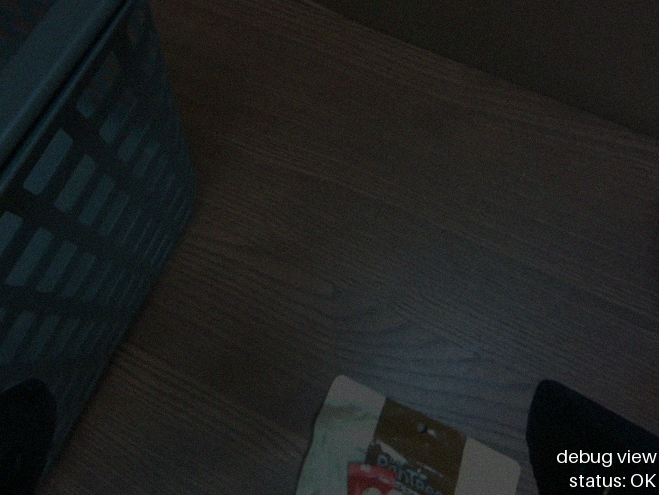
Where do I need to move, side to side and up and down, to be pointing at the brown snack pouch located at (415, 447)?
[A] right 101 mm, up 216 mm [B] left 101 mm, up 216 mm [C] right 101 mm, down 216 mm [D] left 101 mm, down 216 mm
C
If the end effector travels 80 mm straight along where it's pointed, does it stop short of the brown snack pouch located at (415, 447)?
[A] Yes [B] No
A
